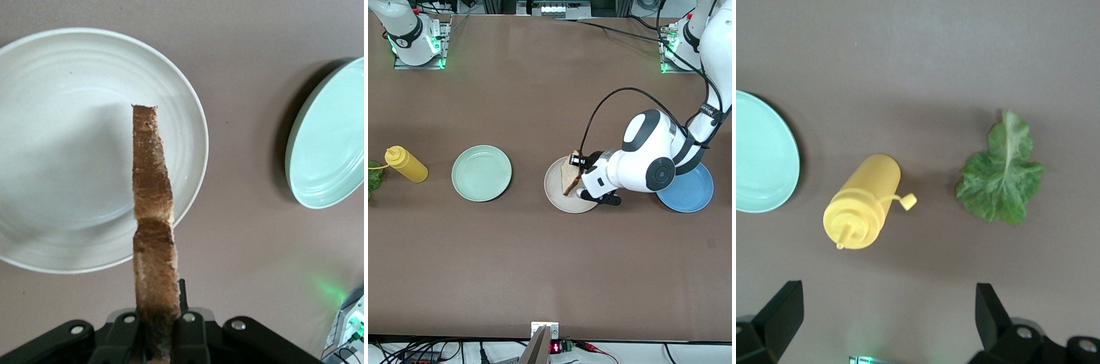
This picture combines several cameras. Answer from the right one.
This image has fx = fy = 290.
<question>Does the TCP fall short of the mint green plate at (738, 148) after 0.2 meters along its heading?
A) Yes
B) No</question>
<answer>A</answer>
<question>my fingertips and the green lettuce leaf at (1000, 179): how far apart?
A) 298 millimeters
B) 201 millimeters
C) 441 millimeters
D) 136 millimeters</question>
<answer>A</answer>
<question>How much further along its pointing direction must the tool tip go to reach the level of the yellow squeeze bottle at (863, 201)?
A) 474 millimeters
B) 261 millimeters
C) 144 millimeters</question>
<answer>C</answer>
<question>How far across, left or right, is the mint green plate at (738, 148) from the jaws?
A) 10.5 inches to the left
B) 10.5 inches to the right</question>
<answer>A</answer>
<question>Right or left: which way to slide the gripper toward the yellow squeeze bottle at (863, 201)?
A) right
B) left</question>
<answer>B</answer>
